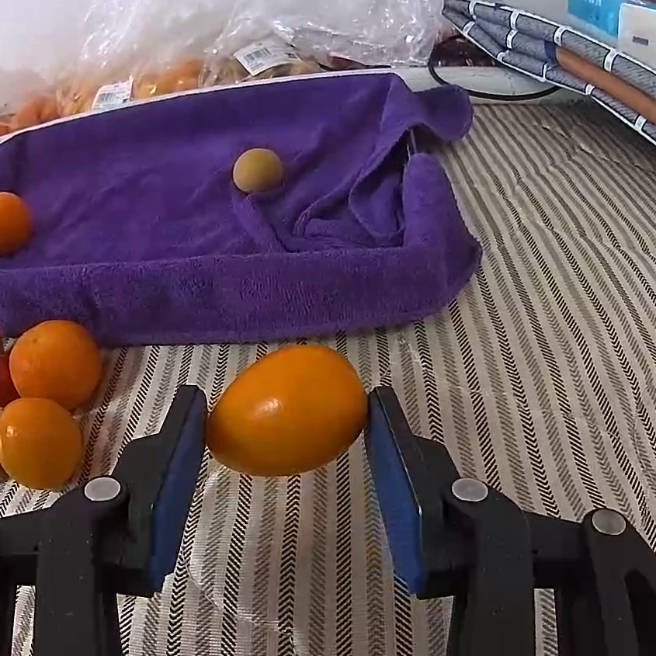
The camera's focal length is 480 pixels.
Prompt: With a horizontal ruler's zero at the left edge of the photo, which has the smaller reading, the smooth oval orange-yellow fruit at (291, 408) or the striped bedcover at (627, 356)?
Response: the smooth oval orange-yellow fruit

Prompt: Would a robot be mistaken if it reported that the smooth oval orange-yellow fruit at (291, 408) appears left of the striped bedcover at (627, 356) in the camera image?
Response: no

